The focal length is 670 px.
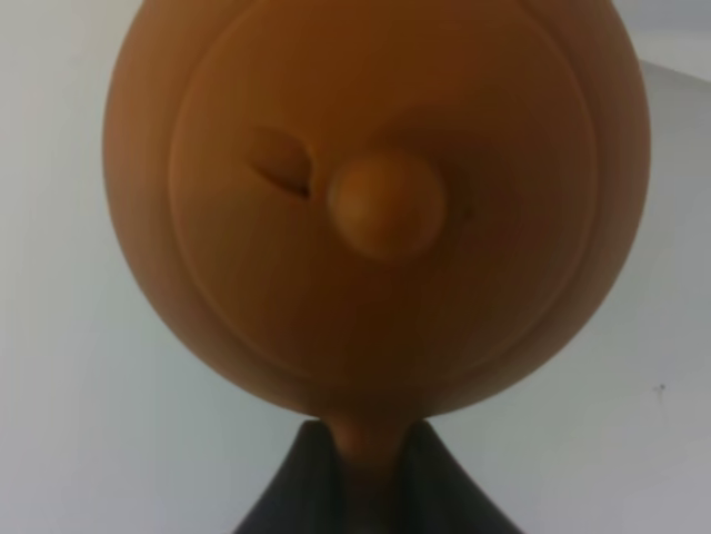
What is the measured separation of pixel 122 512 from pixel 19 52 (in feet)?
0.658

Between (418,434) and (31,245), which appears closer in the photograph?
(418,434)

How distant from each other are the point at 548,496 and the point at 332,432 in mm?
194

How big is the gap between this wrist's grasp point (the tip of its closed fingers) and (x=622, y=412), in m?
0.170

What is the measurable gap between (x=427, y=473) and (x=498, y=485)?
19.5 cm

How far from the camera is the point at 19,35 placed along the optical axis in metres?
0.289

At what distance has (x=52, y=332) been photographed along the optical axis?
0.296 m

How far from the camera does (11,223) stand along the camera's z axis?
0.960 feet

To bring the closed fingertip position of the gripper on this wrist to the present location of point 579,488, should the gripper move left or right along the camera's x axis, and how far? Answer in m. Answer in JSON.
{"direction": "right", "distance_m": 0.083}

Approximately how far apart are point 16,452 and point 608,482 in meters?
0.249

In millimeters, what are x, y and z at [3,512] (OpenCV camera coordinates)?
(-157, 106, 298)

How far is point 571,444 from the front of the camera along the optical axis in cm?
26.7

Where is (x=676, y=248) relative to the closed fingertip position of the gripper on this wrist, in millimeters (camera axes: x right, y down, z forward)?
(114, -39, 131)

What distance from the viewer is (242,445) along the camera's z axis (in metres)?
0.282

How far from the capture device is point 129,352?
29.3 cm

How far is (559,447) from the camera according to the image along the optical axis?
269 millimetres

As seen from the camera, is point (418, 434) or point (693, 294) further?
point (693, 294)

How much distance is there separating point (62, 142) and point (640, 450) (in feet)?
0.877

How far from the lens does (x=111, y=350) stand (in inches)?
11.55

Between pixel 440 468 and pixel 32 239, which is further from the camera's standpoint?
pixel 32 239

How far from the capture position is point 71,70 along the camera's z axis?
0.287 m

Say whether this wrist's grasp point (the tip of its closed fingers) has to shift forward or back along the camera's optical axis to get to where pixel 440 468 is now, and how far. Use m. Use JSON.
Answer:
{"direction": "back", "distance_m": 0.026}

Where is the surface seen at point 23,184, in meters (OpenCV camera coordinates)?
(-0.145, -0.037, 0.292)

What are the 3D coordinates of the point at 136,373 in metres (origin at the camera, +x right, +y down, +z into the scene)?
(-0.097, 0.044, 0.293)

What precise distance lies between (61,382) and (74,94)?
0.124 meters
